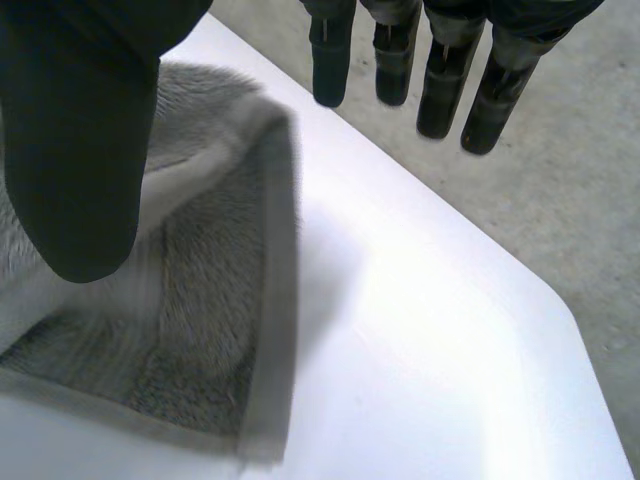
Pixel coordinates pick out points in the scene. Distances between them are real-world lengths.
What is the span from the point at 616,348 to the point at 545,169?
303 mm

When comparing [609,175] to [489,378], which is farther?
[609,175]

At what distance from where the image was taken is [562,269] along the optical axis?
22.05 inches

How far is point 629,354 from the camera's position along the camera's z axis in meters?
0.580

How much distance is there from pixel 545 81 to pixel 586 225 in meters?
0.200

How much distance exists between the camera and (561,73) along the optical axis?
463mm

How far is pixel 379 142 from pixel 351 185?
148 millimetres

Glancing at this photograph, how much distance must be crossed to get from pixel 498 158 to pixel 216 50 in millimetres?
395

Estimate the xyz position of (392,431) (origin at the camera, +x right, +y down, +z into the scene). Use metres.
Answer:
(0.048, 0.123, 0.247)

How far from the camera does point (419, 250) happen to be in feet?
1.426

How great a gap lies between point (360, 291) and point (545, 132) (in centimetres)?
35.1

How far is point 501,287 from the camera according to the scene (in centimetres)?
47.8

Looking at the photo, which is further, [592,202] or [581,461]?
[592,202]

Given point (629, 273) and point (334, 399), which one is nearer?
point (334, 399)

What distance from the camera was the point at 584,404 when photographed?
0.395 m

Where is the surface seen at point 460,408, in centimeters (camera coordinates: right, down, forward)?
(10.8, 12.9, 29.4)

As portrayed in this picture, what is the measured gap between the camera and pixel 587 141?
48.4 cm

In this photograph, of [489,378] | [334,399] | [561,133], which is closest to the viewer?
[334,399]

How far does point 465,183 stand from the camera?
0.554 m

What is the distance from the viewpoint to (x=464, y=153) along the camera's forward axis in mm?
538

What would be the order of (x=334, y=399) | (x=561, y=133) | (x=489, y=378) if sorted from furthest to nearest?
1. (x=561, y=133)
2. (x=489, y=378)
3. (x=334, y=399)

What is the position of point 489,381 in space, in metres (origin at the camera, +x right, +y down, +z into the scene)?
(0.148, 0.124, 0.334)

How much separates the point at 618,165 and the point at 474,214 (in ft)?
0.584
